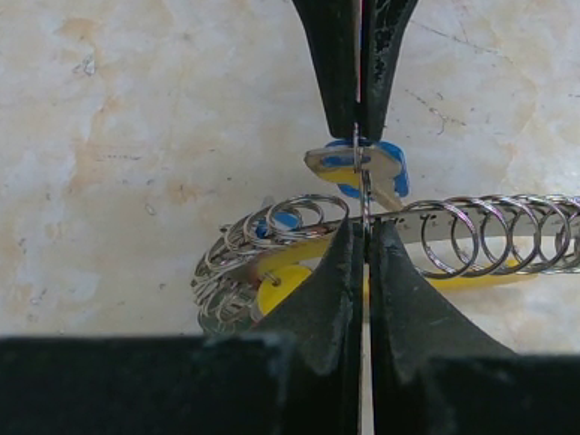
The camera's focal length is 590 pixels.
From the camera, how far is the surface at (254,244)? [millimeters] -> roughly 165 millimeters
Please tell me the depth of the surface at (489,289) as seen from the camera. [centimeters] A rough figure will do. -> roughly 22 centimeters
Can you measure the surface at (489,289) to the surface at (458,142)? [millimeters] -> roughly 64 millimeters
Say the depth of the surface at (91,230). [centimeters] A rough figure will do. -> roughly 27 centimeters
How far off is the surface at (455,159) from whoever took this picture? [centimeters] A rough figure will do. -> roughly 24 centimeters
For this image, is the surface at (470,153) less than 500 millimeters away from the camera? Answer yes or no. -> yes
